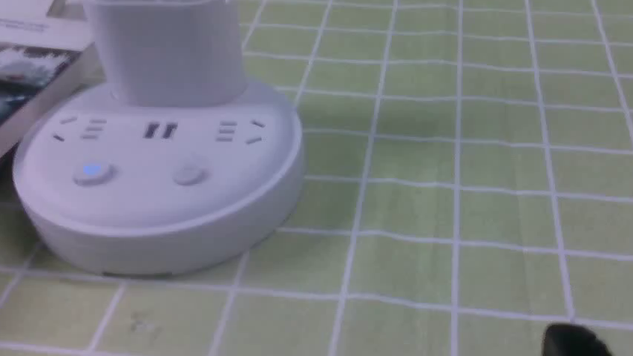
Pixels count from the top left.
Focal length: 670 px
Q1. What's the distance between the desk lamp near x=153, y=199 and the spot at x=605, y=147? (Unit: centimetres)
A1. 24.1 centimetres

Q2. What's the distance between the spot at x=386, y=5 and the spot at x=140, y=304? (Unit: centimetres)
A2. 30.3 centimetres

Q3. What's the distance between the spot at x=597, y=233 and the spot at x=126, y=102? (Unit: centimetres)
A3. 24.0 centimetres

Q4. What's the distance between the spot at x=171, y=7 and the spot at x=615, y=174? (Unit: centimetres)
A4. 23.8 centimetres

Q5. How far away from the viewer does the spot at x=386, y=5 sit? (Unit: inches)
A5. 19.6 inches

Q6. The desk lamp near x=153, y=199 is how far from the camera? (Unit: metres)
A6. 0.293 metres

